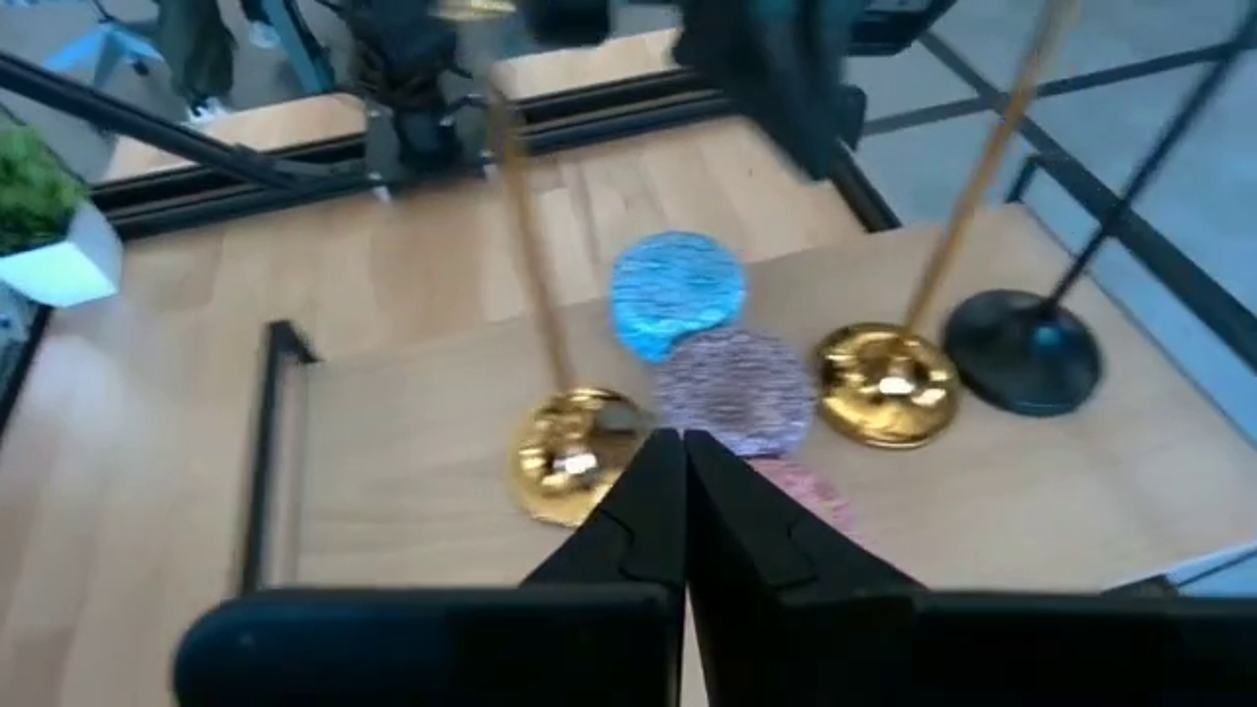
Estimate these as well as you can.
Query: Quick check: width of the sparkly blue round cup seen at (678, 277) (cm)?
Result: 6.3 cm
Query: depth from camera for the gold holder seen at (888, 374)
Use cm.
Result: 28.3 cm
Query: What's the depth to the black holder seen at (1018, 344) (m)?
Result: 0.290 m
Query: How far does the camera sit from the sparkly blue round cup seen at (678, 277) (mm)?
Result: 290 mm
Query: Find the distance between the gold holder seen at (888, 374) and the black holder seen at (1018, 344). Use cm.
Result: 6.4 cm
